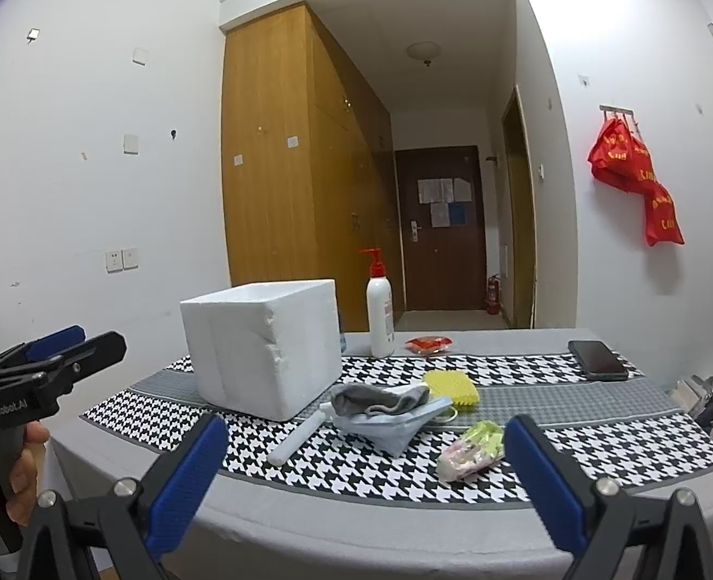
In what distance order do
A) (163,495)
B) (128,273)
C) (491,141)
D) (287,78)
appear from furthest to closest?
(491,141) > (287,78) > (128,273) > (163,495)

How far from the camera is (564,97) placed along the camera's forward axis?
1112 millimetres

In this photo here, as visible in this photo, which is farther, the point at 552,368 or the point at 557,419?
the point at 552,368

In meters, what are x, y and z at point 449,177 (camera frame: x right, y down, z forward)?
(1.125, -1.395, 3.793)

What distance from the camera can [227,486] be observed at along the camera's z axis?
0.888 ft

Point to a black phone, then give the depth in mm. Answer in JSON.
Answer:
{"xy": [597, 360], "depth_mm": 434}

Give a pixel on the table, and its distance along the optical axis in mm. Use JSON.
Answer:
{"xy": [418, 535], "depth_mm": 198}

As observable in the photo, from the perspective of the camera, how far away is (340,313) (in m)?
2.006

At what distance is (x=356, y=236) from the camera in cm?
236.3

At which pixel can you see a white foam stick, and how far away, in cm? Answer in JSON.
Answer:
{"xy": [300, 436], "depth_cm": 34.5}

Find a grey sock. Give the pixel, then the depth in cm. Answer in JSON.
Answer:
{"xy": [380, 398], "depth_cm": 34.6}

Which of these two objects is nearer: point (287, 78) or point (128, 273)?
point (128, 273)

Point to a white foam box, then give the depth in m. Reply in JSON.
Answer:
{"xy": [262, 350], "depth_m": 0.382}

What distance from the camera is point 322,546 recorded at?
19.5 centimetres

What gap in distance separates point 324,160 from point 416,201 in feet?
7.745

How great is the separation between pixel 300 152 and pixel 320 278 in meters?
0.683

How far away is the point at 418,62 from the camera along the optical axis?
8.002ft

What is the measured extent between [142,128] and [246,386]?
1.479 metres

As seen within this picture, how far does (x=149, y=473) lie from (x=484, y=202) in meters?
4.145

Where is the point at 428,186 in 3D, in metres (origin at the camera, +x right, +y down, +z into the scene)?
(0.870, -1.291, 3.888)

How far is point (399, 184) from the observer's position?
3.985 m

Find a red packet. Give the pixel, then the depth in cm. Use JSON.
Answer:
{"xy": [430, 342], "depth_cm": 59.4}

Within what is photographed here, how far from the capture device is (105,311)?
1055 millimetres
